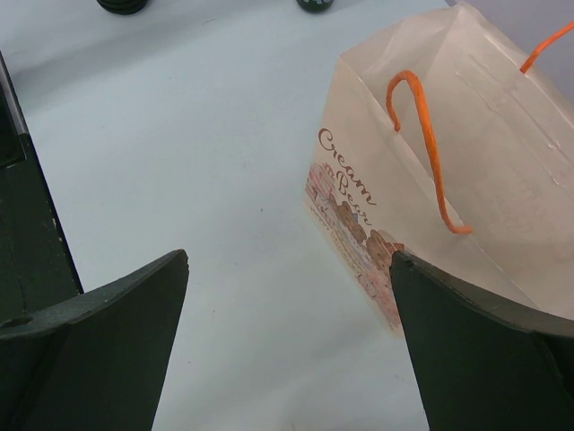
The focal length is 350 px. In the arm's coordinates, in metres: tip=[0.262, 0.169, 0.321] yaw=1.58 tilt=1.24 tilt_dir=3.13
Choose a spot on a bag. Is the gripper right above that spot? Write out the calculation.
Bag: at (497, 120)
Spot straight below the gripper: (275, 315)
Error right in the image ~ 0.175 m
Error up in the image ~ 0.137 m
Image right, in the arm's axes = (cos(yaw), sin(yaw)) = (cos(1.58), sin(1.58)) = (-0.009, 1.000)
Image up, in the arm's axes = (-sin(yaw), cos(yaw)) = (-1.000, -0.009)
Move = error right * image right + error up * image up = 0.175 * (-0.009, 1.000) + 0.137 * (-1.000, -0.009) = (-0.139, 0.174) m
Target = tip + move = (0.262, 0.169) + (-0.139, 0.174) = (0.123, 0.343) m
Distance to move = sqrt((-0.139)**2 + 0.174**2) = 0.223 m
Lined up (within 0.02 m)? 0.223 >= 0.02, so no
